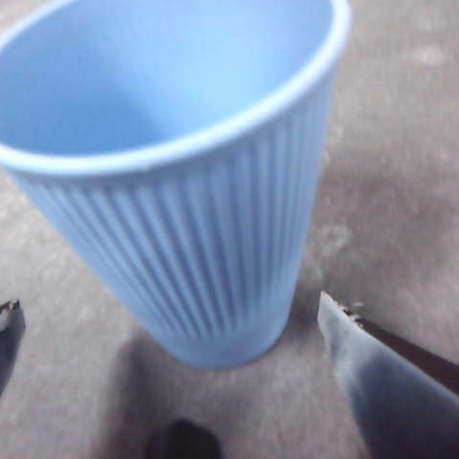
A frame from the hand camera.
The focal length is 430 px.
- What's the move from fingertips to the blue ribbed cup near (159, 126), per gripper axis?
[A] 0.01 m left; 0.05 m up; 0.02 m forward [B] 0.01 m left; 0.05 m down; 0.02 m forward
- A
